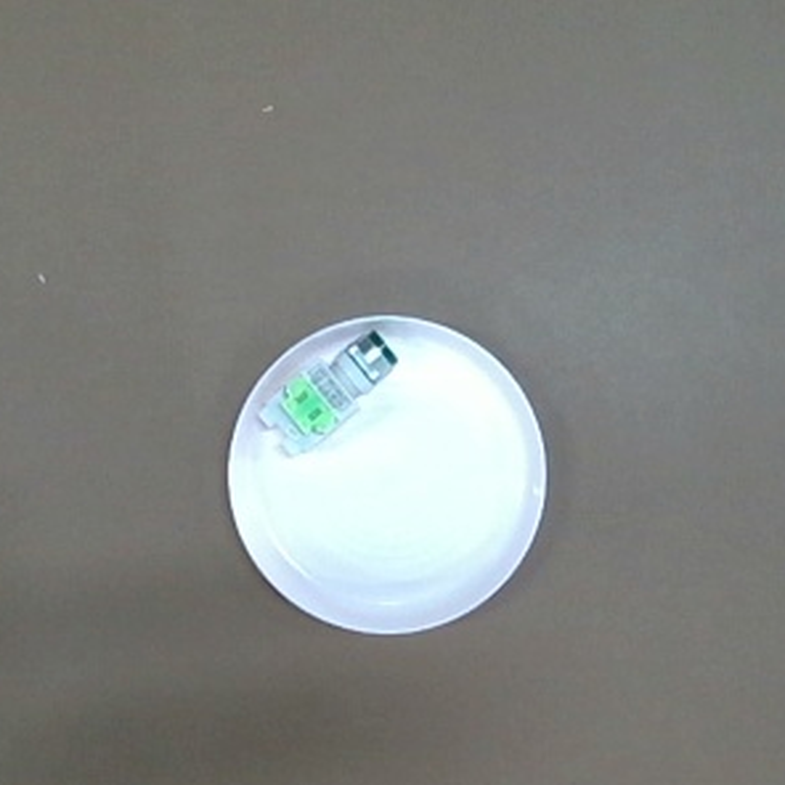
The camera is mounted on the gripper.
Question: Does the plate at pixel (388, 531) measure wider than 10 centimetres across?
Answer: Yes.

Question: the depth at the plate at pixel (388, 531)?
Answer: Estimated at 613 millimetres.

